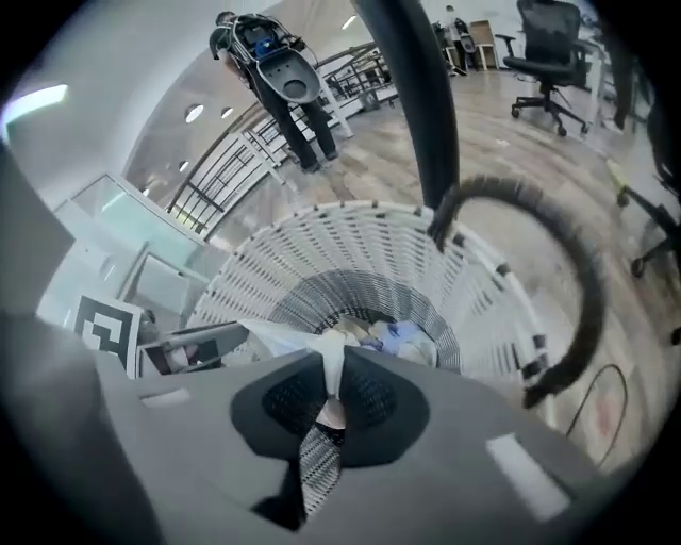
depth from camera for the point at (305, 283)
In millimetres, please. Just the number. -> 337
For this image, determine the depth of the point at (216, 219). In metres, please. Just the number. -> 2.445
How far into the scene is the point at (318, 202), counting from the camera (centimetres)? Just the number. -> 98.1
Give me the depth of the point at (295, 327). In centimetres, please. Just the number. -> 36.8
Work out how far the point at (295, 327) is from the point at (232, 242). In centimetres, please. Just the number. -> 157.6
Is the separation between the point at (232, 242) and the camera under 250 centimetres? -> Yes
